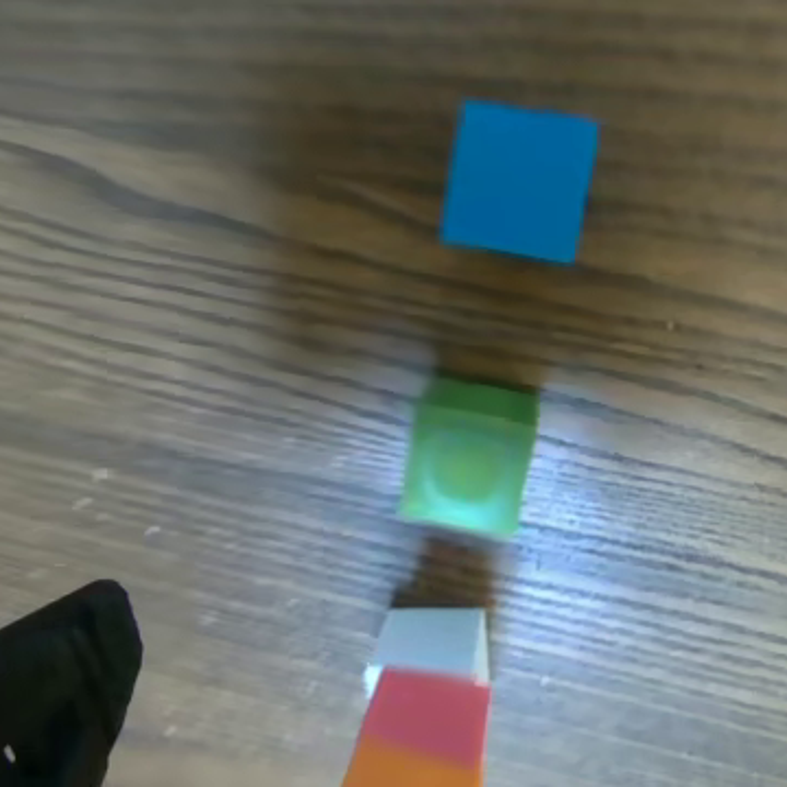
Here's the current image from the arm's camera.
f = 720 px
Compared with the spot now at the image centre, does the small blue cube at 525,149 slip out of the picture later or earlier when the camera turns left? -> earlier
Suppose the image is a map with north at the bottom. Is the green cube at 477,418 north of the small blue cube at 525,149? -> yes
